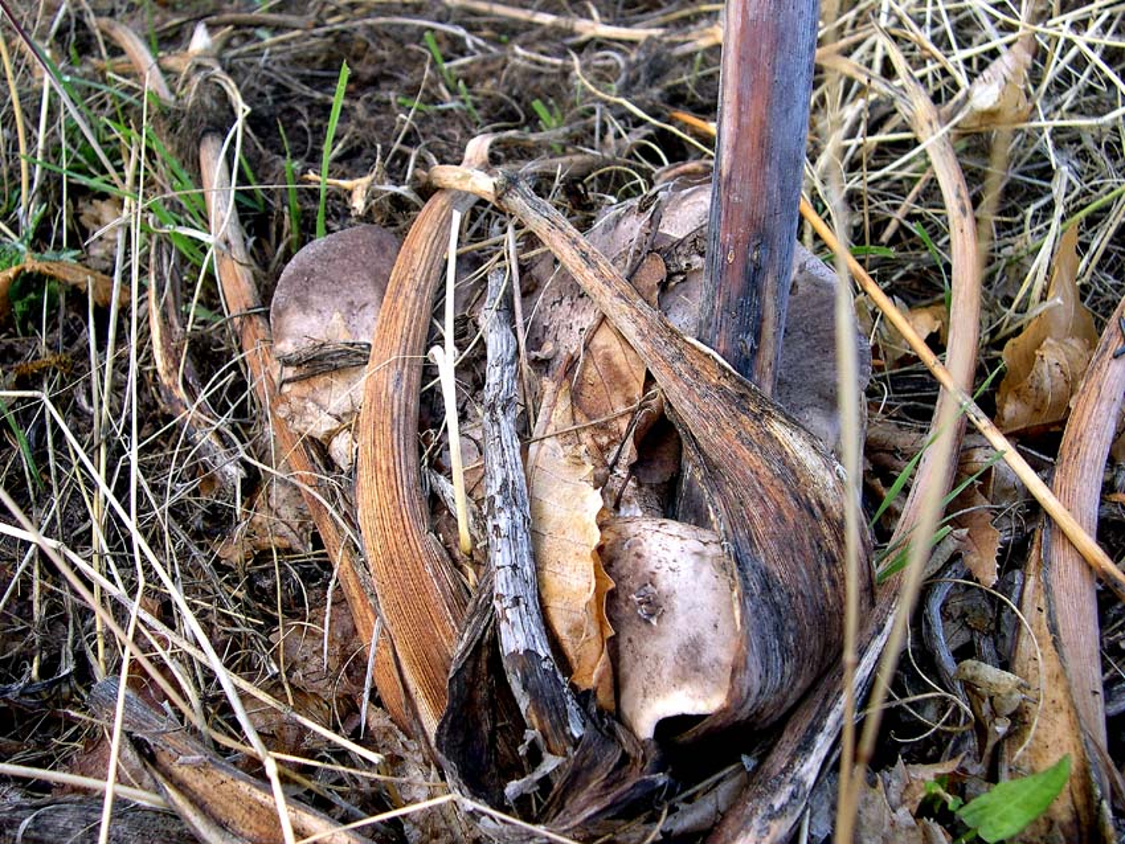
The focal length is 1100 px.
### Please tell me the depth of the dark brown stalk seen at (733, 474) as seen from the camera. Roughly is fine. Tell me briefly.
About 27 cm from the camera.

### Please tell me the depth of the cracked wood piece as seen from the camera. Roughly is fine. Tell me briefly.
About 27 cm from the camera.

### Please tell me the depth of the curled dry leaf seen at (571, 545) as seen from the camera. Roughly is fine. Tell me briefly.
About 27 cm from the camera.

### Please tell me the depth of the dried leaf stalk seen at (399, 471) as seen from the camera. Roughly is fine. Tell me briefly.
About 30 cm from the camera.

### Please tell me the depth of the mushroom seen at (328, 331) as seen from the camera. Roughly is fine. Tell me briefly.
About 33 cm from the camera.

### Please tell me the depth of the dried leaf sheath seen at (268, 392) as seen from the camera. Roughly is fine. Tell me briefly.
About 34 cm from the camera.

